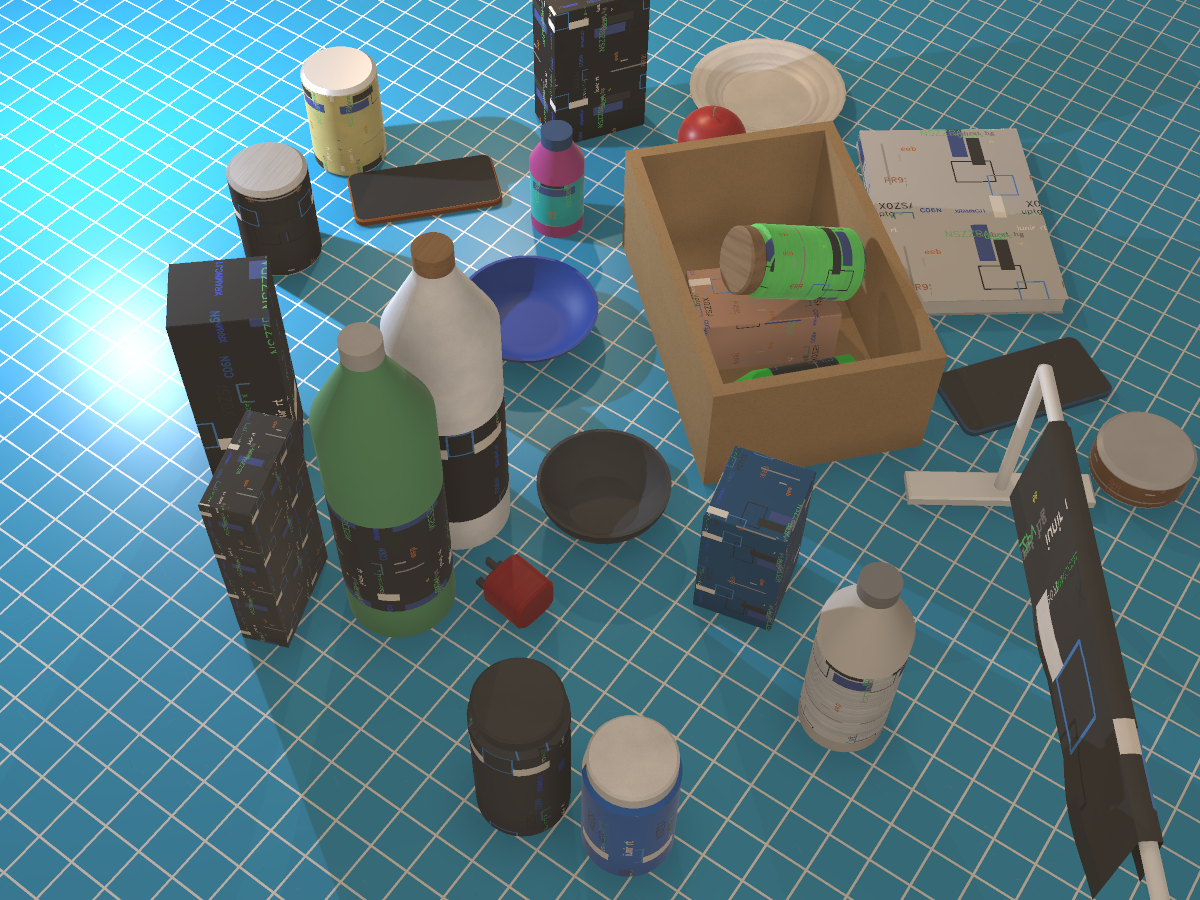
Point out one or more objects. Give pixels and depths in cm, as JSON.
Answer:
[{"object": "bowl", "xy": [538, 306], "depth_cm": 142.9}, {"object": "plug", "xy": [516, 590], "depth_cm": 119.7}]

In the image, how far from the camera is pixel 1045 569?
113.1 centimetres

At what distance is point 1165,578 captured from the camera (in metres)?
1.26

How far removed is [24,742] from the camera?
1.15m

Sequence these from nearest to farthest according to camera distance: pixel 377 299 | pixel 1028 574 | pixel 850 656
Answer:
pixel 850 656, pixel 1028 574, pixel 377 299

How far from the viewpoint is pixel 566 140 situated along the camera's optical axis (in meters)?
1.41

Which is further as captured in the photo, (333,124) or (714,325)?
(333,124)

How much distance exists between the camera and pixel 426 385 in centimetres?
109.6

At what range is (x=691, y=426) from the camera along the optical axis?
1316 mm

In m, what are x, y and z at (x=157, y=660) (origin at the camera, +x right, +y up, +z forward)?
(-0.351, -0.167, 1.198)

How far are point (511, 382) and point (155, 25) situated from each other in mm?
659

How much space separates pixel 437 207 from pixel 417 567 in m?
0.49

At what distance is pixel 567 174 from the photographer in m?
1.43

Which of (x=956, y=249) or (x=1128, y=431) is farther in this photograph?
(x=956, y=249)

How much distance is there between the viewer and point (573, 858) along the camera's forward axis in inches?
43.46

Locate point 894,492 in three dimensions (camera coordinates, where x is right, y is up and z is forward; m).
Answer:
(0.255, -0.037, 1.308)

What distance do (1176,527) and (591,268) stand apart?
1.912 feet

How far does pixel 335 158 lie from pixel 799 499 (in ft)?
2.13
